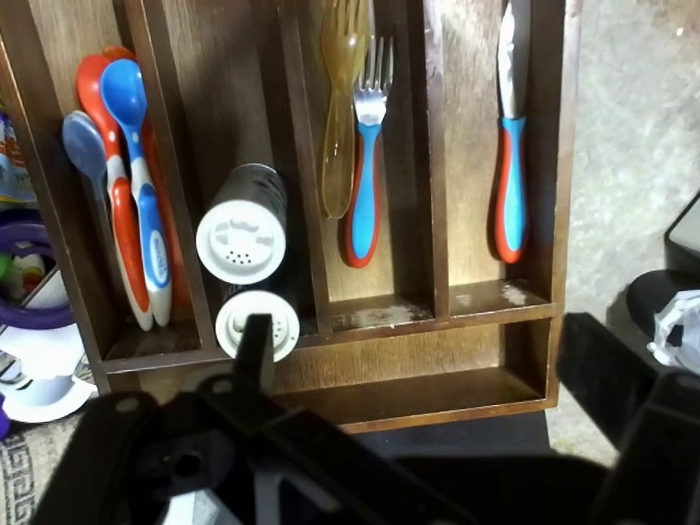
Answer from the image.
**Question:** Point to a cutlery tray, then give the depth in cm.
**Answer:** column 402, row 362, 38.0 cm

